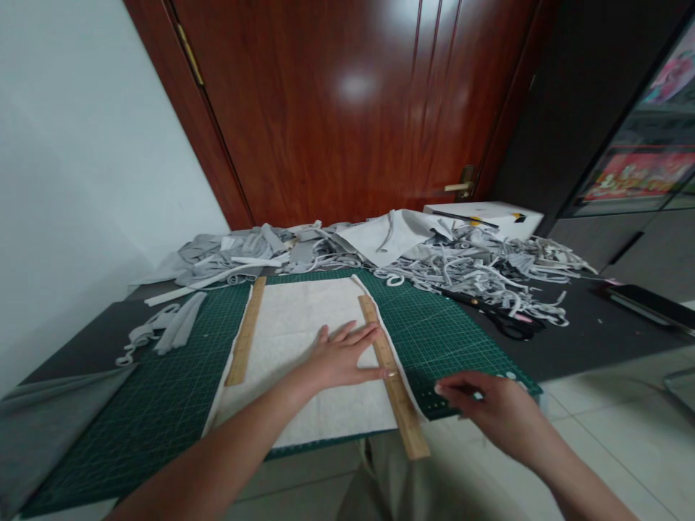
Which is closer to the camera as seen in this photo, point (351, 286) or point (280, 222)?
point (351, 286)

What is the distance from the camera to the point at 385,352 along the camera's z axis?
37.4 centimetres

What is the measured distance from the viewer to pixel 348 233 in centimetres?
61.3

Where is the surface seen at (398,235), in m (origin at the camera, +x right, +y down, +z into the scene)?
(0.136, -0.089, 0.599)

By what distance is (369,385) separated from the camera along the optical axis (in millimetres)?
323

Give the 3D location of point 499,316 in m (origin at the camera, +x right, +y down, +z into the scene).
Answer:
(0.305, 0.150, 0.437)

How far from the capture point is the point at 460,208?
0.783 meters

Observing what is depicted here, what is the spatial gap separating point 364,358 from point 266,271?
40.9cm

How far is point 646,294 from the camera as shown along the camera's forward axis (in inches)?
17.92

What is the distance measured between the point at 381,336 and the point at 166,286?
585mm

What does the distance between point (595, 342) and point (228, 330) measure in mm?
666

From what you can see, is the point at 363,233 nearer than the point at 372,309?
No

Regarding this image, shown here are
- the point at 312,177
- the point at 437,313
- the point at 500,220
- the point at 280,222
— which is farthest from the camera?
the point at 280,222

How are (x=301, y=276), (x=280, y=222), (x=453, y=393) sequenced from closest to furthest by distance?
1. (x=453, y=393)
2. (x=301, y=276)
3. (x=280, y=222)

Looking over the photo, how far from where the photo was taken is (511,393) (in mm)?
210

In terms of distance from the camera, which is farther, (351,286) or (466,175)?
(466,175)

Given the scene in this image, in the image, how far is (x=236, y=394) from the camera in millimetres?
327

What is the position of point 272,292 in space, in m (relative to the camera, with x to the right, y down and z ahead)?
(-0.172, 0.100, 0.540)

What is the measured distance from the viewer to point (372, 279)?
575 mm

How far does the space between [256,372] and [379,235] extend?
0.458m

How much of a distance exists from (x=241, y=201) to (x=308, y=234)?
12.20 inches

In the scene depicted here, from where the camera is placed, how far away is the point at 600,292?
0.490m

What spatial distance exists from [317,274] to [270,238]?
23.0 cm
